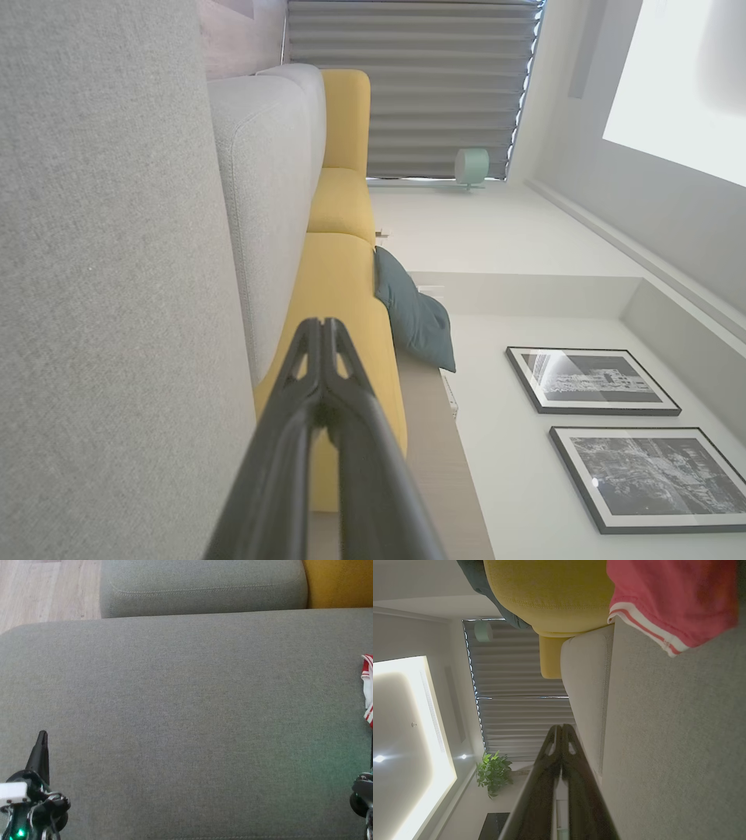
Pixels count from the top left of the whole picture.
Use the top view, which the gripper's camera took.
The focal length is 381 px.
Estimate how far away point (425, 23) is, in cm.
304.0
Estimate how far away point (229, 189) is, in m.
0.58
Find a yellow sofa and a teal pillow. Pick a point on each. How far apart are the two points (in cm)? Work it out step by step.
Yellow sofa: at (335, 288), depth: about 130.2 cm
Teal pillow: at (415, 315), depth: about 139.6 cm
Offset across the image: about 31.5 cm
Depth offset = 139.6 - 130.2 = 9.4 cm
Straight-line distance = sqrt(offset across the image^2 + depth offset^2) = sqrt(31.5^2 + 9.4^2) = 32.9 cm
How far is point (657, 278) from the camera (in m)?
2.02
